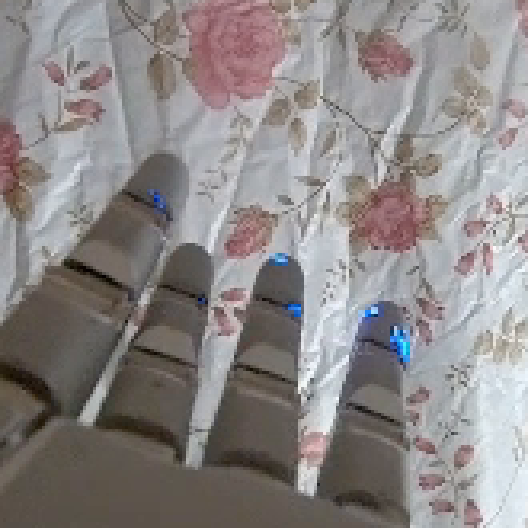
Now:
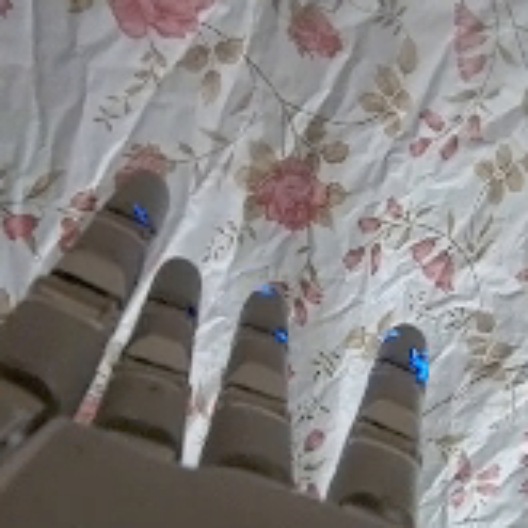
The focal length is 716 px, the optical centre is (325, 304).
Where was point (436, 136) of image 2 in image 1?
[522, 122]
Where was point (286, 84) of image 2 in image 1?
[366, 113]
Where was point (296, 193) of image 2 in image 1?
[396, 215]
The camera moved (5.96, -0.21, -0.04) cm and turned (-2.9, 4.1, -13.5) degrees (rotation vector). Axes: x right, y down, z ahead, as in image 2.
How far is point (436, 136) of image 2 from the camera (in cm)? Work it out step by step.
Match in image 1: (522, 122)
Lens distortion: small, but non-square pixels can throw off triangulation
Estimated depth ≈ 59.7 cm
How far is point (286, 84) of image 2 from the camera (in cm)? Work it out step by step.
Match in image 1: (366, 113)
Lens distortion: small, but non-square pixels can throw off triangulation
Estimated depth ≈ 56.6 cm
